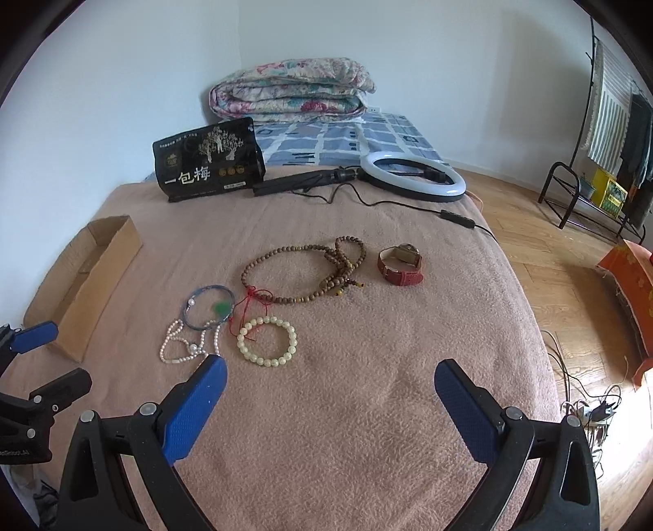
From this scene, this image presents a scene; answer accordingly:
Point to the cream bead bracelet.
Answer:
(267, 340)

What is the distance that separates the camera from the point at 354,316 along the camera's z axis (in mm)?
274

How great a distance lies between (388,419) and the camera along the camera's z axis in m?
0.199

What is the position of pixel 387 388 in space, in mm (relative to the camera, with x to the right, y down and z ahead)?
(56, 100, 221)

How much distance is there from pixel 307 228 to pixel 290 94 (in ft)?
2.949

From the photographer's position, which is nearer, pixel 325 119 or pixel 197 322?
pixel 197 322

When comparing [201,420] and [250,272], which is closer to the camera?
[201,420]

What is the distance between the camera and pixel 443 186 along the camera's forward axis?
445 millimetres

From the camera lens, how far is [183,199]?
1.536ft

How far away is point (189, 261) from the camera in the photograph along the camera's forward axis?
33.6cm

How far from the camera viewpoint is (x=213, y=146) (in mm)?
407

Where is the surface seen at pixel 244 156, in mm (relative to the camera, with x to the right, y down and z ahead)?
(-165, -249, 428)

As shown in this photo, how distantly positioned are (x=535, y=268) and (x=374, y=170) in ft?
2.877

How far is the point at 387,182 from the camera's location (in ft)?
1.504

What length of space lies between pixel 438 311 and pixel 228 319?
24.5 cm

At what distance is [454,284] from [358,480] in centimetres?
26.0

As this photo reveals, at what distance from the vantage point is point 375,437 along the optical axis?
0.188 meters

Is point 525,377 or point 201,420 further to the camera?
point 525,377
